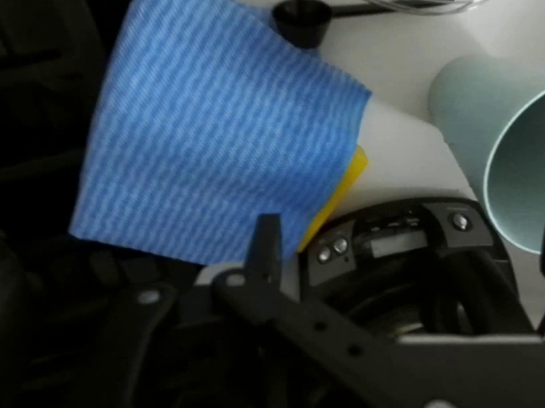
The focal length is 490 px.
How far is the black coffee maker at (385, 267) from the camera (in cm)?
34.8
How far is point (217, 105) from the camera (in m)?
0.283
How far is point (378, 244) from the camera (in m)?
0.339
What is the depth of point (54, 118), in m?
0.289
